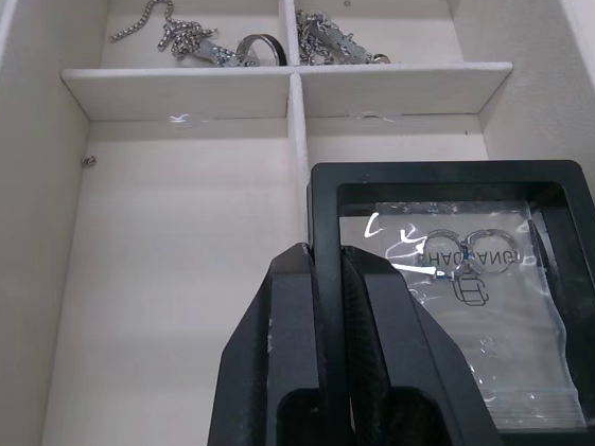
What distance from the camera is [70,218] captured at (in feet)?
0.46

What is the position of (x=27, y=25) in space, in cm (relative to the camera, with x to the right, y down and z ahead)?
(-7.8, -5.7, 11.7)

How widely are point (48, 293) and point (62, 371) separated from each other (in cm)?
2.4

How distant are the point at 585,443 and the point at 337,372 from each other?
1.95 inches

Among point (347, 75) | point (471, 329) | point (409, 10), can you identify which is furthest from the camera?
point (409, 10)

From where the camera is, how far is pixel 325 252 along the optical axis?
0.319ft

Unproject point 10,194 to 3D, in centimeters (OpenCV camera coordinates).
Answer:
(-7.7, -0.8, 10.8)

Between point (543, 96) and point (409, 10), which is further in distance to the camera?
point (409, 10)

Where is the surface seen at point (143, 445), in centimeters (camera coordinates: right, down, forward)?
(-4.4, 6.4, 11.8)

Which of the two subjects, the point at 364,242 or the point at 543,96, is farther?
the point at 543,96

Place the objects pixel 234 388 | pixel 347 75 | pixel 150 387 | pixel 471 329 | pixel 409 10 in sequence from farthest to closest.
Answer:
pixel 409 10 → pixel 347 75 → pixel 150 387 → pixel 471 329 → pixel 234 388

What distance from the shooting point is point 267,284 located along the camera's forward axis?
3.14 inches

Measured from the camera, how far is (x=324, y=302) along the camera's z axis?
0.09 meters

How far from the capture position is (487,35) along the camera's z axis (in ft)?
0.53

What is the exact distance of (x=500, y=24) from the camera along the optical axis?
0.15m

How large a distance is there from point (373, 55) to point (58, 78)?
123mm

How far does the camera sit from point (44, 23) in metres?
0.13

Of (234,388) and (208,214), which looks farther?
(208,214)

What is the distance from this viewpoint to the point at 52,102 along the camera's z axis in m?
0.13

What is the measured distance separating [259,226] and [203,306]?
34 mm

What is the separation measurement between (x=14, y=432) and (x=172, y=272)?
5.9 centimetres

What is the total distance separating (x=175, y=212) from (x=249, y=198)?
2.7 centimetres

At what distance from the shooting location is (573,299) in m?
0.10
